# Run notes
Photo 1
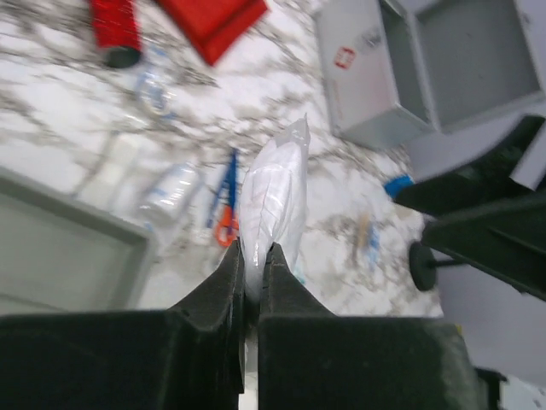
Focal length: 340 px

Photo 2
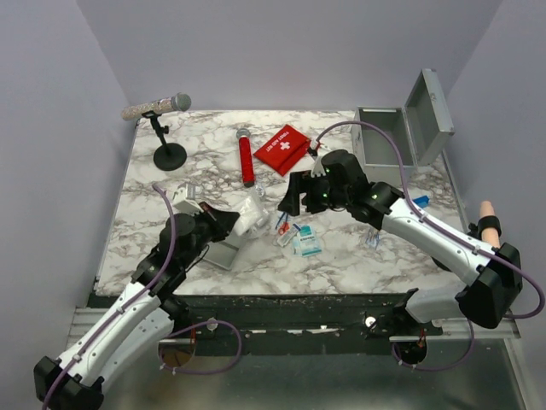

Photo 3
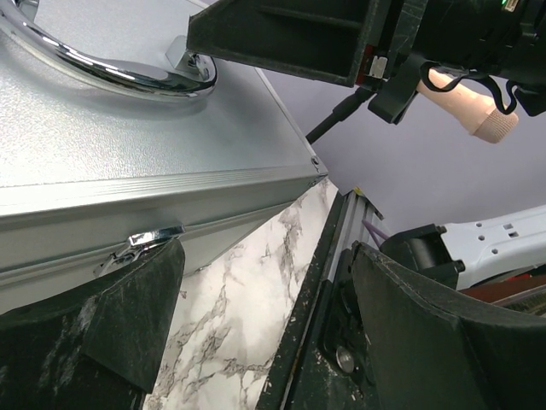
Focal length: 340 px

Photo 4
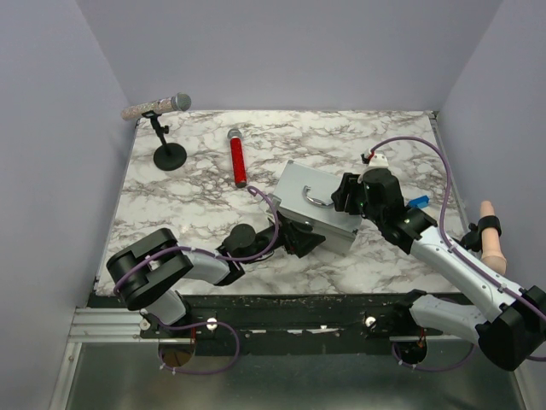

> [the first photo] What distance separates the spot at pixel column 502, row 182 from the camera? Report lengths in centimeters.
26.3
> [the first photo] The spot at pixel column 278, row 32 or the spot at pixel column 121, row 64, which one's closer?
spot at pixel column 121, row 64
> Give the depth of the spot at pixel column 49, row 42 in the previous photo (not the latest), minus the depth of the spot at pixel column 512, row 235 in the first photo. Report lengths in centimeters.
-7.9
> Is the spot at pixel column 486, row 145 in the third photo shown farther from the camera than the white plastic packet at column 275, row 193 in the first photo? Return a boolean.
True
